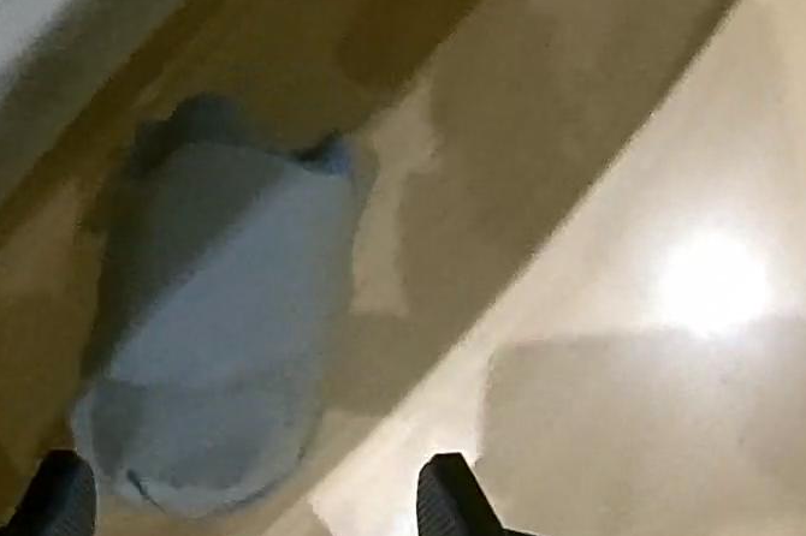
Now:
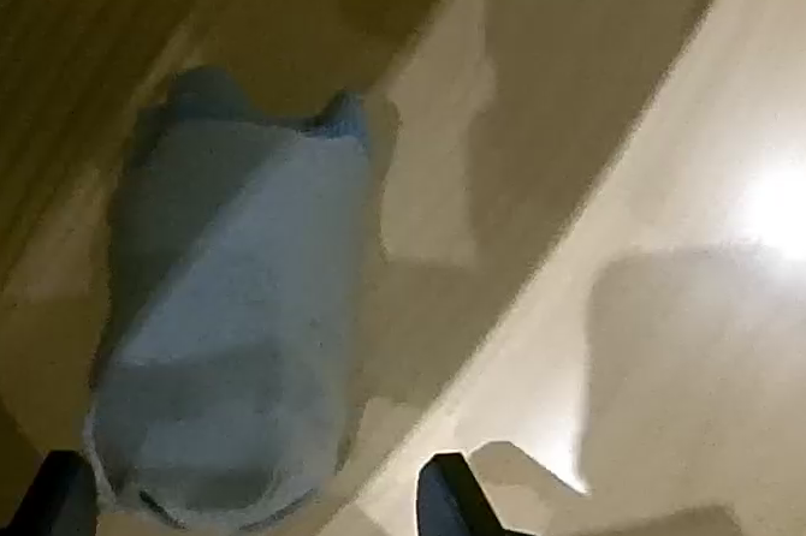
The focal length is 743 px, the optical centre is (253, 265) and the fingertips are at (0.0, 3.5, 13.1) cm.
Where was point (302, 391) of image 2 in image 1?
[283, 391]
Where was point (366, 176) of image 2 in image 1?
[351, 209]
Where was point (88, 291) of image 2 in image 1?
[59, 292]
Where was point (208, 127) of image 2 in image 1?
[217, 150]
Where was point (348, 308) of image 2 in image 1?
[326, 323]
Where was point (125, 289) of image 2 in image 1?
[129, 288]
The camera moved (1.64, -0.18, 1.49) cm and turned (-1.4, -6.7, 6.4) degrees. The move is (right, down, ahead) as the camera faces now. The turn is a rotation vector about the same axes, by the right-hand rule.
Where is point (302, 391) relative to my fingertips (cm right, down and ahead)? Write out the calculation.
Same point in image 1: (283, 391)
Lens distortion: small
Without the rotation = (283, 391) rotated by (1.4, 6.7, -6.4) degrees = (383, 365)
Parallax in x = 383 - 302 = 81 px
Pixels from centre = 383 - 253 = 130 px
Depth = (focal length * move right - pixels from centre * move ahead) / parallax = (743 * 1.64 - 130 * 1.49) / 81 = (1218.52 - 193.7) / 81 = 1024.82 / 81 = 12.7 cm
Right of the camera = (x - centre x) * depth / focal length = (302 - 253) * 12.7 / 743 = 0.8 cm
Down from the camera = (y - centre y) * depth / focal length = (391 - 265) * 12.7 / 743 = 2.2 cm
Offset = (right, down, depth) - fingertips = (0.8, 2.2, 12.7) - (0.0, 3.5, 13.1) = (0.8, -1.3, -0.4) cm
Between the fingers? maybe
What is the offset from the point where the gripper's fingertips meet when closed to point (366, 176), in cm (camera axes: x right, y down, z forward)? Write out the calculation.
Same point in image 1: (351, 209)
Lens distortion: small
Without the rotation = (351, 209) rotated by (1.4, 6.7, -6.4) degrees = (433, 173)
Parallax in x = 433 - 366 = 67 px
Pixels from centre = 433 - 253 = 180 px
Depth = (focal length * move right - pixels from centre * move ahead) / parallax = (743 * 1.64 - 180 * 1.49) / 67 = (1218.52 - 268.2) / 67 = 950.32 / 67 = 14.2 cm
Right of the camera = (x - centre x) * depth / focal length = (366 - 253) * 14.2 / 743 = 2.2 cm
Down from the camera = (y - centre y) * depth / focal length = (176 - 265) * 14.2 / 743 = -1.7 cm
Offset = (right, down, depth) - fingertips = (2.2, -1.7, 14.2) - (0.0, 3.5, 13.1) = (2.2, -5.2, 1.1) cm
Between the fingers? no
